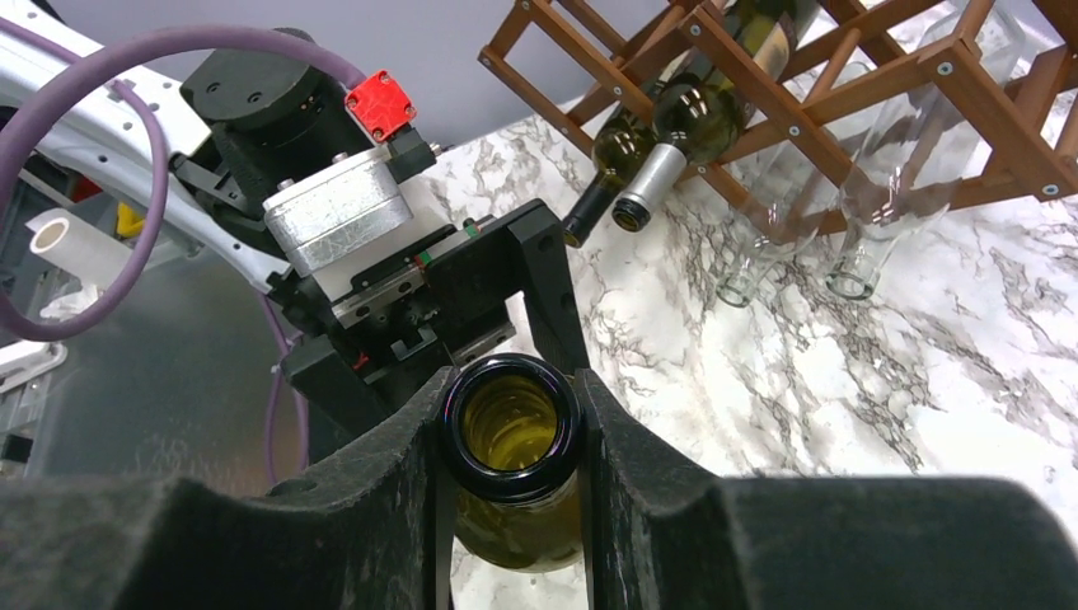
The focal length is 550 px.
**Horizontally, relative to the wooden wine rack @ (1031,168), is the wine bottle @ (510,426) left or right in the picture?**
left

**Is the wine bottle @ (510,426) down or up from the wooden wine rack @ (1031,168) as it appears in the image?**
down

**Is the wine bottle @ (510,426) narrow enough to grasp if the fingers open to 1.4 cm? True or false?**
false

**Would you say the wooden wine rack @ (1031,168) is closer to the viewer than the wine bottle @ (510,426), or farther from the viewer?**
farther

